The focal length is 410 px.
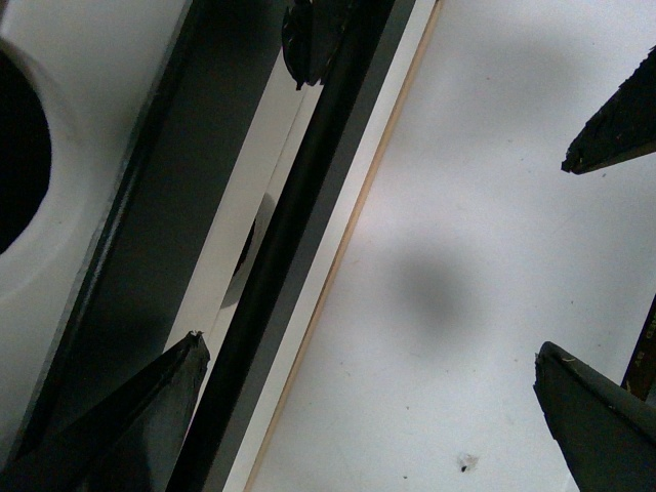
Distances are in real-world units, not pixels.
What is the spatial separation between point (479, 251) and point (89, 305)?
7.51 inches

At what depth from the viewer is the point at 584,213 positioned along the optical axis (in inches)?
8.04

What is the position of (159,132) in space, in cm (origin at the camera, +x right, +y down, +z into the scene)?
(-3.1, -2.2, 7.5)

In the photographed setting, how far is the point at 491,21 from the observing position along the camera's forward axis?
22.8 centimetres

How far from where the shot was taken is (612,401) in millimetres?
77

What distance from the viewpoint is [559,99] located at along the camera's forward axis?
0.696 ft

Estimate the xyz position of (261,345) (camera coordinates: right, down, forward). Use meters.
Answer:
(-0.014, 0.020, 0.088)

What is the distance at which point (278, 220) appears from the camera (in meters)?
0.09

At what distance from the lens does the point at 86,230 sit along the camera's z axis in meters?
0.07

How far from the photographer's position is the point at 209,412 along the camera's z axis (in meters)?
0.09

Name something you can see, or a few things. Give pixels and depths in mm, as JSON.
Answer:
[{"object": "long black bar handle", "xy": [297, 256], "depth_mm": 88}]

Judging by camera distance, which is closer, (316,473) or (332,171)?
(332,171)

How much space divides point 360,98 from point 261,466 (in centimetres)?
23.5

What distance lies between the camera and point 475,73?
22.8cm

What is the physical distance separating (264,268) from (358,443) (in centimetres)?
18.6

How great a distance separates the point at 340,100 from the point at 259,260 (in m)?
0.04

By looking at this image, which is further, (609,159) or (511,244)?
(511,244)

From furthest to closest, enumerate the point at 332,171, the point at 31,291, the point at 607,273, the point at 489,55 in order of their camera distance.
the point at 489,55, the point at 607,273, the point at 332,171, the point at 31,291
